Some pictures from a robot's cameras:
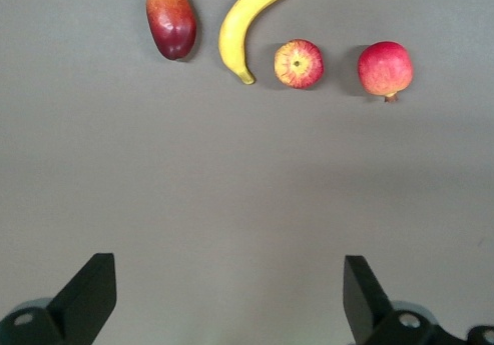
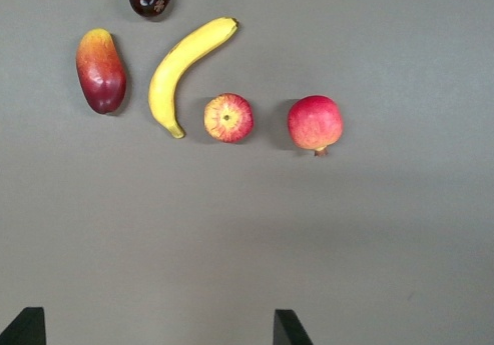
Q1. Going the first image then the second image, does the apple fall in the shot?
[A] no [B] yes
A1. B

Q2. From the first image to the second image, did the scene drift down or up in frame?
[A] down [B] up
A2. A

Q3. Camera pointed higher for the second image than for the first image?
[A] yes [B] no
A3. A

